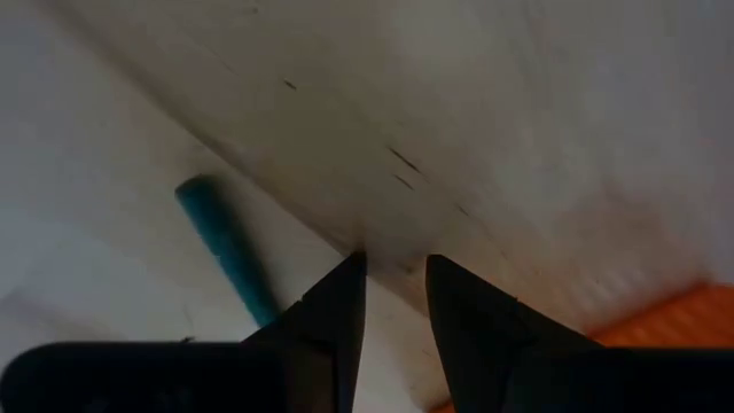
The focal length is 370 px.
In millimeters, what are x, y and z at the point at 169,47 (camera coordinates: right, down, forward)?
(-42, -34, 77)

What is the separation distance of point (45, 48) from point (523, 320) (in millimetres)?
107

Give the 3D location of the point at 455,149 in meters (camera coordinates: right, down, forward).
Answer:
(0.022, -0.016, 0.096)

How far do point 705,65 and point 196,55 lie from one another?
0.123 m

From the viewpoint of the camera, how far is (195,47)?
0.078 m

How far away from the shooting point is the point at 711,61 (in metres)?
0.093

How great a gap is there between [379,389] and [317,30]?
0.412 ft

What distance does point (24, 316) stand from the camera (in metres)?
0.106

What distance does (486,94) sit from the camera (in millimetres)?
90

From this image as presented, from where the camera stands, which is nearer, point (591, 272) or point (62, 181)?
point (62, 181)

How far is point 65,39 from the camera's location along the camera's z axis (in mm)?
74

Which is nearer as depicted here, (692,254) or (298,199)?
(298,199)

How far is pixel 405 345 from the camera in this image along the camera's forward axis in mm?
132

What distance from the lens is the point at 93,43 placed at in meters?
0.075

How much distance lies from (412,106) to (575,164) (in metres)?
0.050

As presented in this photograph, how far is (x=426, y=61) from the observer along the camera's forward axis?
0.278ft

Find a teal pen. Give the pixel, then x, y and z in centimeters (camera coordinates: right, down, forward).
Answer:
[218, 234], at (-4.0, 0.6, 9.7)
